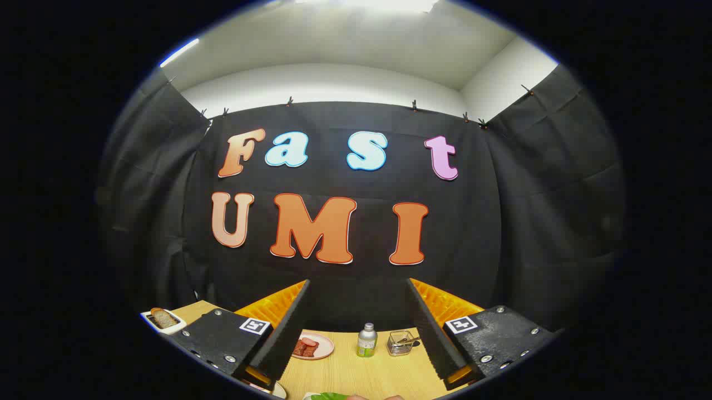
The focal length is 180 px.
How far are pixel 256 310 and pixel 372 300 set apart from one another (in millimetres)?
723

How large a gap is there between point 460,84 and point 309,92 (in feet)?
5.686

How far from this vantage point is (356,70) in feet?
4.620

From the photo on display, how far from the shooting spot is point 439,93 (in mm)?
1445

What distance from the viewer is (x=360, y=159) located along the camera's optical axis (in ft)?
2.726

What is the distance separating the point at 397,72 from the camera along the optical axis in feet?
4.792

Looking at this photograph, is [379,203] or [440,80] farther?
[440,80]

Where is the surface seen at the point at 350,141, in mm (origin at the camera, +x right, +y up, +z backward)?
(-55, 378, -857)

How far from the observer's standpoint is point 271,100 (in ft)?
3.992

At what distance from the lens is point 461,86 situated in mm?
1465

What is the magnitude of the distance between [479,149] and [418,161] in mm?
497

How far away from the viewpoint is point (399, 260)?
0.729 metres

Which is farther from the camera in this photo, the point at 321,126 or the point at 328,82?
the point at 328,82

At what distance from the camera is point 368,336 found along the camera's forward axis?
0.398m

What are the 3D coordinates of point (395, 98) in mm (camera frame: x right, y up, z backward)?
(311, 1120, -1342)

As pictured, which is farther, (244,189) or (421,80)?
(421,80)

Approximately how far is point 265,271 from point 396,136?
0.995m
